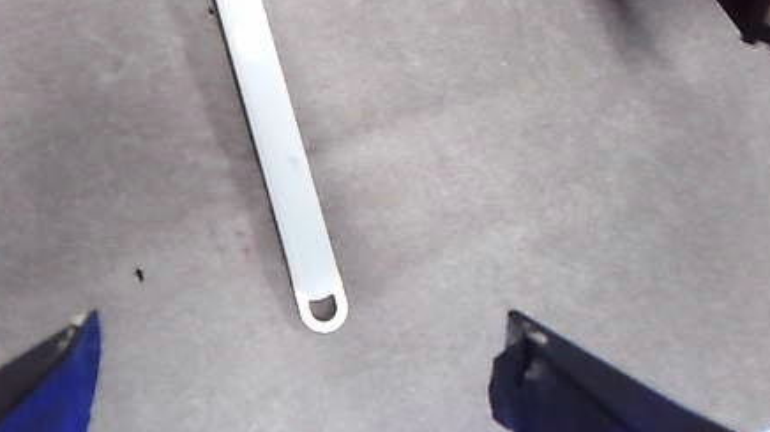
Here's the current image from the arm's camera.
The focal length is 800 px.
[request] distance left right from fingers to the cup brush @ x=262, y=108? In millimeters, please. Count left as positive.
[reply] +16
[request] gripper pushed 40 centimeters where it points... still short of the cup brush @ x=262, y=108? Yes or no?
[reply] No
